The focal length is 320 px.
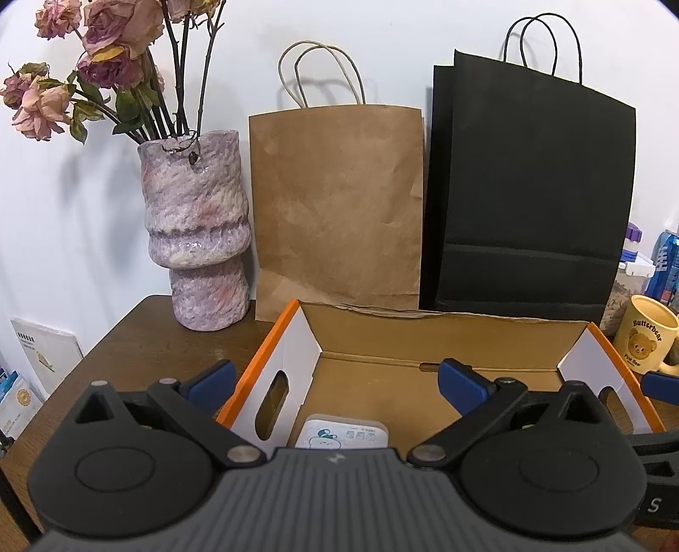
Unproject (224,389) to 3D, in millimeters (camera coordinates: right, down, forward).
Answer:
(-48, 44, 122)

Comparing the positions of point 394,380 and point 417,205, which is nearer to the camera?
point 394,380

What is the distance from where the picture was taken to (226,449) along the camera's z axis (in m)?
0.061

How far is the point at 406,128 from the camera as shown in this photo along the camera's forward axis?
0.314 metres

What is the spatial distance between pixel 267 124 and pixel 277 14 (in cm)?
17.1

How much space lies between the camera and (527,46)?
0.284 m

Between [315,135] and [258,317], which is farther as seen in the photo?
[258,317]

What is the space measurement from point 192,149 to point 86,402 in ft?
0.928

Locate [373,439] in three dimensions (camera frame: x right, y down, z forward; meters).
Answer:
(0.024, 0.106, 0.197)

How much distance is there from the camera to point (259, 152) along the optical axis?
35.3 cm

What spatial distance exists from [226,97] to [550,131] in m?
0.398

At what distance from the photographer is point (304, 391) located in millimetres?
283

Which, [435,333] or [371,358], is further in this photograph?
[371,358]

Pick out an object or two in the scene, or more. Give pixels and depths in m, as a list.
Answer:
- open cardboard box (271, 361): 0.246 m
- white packet (343, 433): 0.202 m
- black paper bag (530, 191): 0.275 m
- brown paper bag (339, 204): 0.346 m

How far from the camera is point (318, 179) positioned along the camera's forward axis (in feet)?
1.125

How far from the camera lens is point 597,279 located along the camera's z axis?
300 millimetres

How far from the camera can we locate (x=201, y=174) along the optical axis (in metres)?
0.295

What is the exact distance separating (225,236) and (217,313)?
0.100 metres
